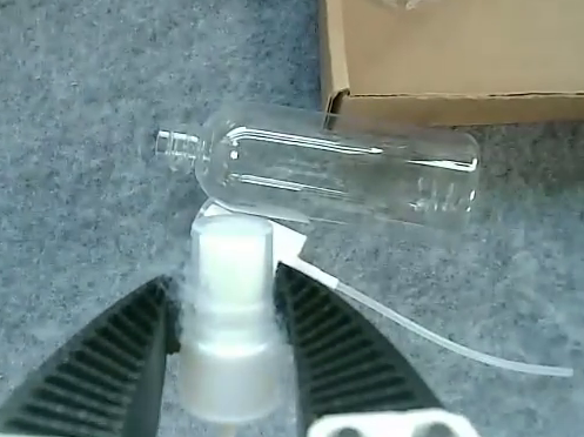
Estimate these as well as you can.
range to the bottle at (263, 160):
0.218 metres.
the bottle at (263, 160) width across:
0.044 metres.
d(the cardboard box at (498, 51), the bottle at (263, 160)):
0.104 metres.
